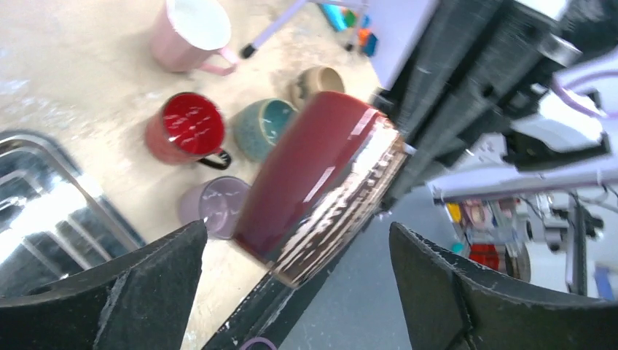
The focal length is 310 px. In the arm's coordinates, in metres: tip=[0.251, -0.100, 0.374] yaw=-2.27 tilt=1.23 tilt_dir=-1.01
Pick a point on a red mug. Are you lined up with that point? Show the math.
Red mug: pixel (333, 162)
Where the gripper would land, going straight down: (297, 229)
Error right in the picture ≈ 0.002 m
Error up in the picture ≈ 0.028 m
Picture right, in the arm's axes = (cos(yaw), sin(yaw)) = (cos(-2.27), sin(-2.27)) = (-0.644, -0.765)
Picture up, in the arm's axes = (-sin(yaw), cos(yaw)) = (0.765, -0.644)
Move = error right × picture right + error up × picture up = 0.002 × (-0.644, -0.765) + 0.028 × (0.765, -0.644) = (0.020, -0.020) m
Target = tip + move = (0.251, -0.100) + (0.020, -0.020) = (0.271, -0.120) m
Length of the move = √(0.020² + (-0.020)²) = 0.028 m
Lined up (within 0.02 m)? 0.028 ≥ 0.02, so no
